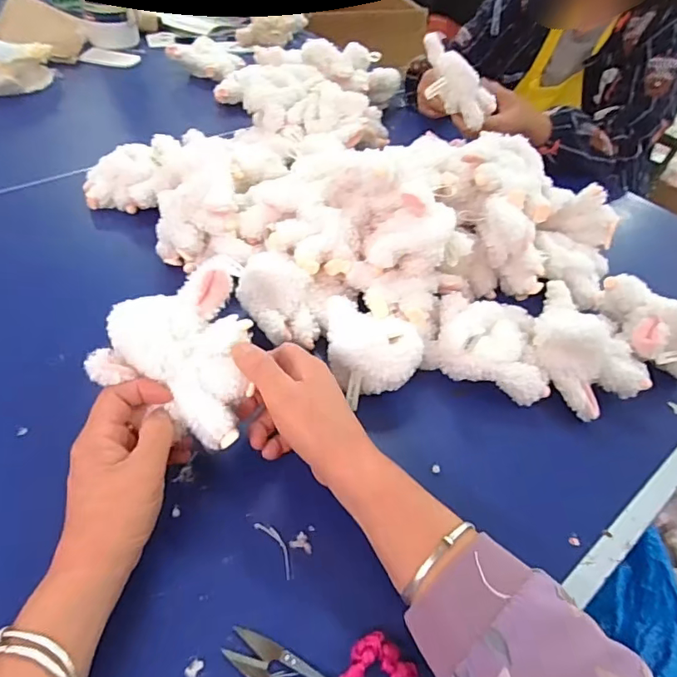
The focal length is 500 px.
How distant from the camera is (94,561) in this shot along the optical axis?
0.304 m

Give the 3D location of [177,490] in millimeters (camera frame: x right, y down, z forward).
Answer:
(-126, 119, 391)

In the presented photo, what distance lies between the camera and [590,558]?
0.383 m

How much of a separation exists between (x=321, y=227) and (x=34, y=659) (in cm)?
40.3

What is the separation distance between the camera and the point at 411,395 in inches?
18.35

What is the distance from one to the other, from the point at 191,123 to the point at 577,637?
0.881 metres

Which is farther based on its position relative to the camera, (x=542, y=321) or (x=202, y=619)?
(x=542, y=321)

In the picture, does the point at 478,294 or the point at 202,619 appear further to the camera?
the point at 478,294

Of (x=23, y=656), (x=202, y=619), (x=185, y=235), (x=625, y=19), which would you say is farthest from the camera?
(x=625, y=19)

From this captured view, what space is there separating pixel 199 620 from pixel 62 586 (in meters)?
0.090

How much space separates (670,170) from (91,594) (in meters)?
1.504

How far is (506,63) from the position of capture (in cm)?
97.9

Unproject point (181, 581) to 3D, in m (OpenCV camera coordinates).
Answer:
(-0.109, 0.169, 0.347)

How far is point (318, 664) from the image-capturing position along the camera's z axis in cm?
32.0

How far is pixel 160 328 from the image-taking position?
376mm

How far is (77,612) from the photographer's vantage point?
0.949 feet

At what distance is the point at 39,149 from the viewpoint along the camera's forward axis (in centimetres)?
75.3

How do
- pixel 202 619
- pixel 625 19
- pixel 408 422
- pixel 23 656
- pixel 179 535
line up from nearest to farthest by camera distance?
pixel 23 656
pixel 202 619
pixel 179 535
pixel 408 422
pixel 625 19

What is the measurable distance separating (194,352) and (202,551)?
5.74 inches

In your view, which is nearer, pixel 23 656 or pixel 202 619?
pixel 23 656

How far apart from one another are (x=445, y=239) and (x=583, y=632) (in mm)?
318

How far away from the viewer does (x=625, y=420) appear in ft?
1.559

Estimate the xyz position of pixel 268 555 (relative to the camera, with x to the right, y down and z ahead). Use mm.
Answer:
(-52, 159, 366)
